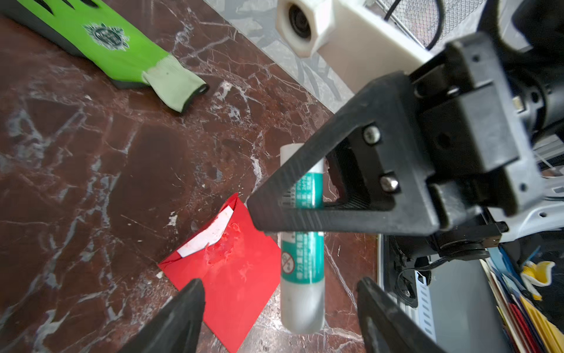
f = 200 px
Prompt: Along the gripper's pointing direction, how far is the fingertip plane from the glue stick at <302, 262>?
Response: 0.6 centimetres from the fingertips.

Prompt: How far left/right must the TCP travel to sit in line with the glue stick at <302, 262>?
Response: Something like 1.0 centimetres right.

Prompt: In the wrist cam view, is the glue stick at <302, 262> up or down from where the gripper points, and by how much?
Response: 0.9 centimetres up in the tool frame.

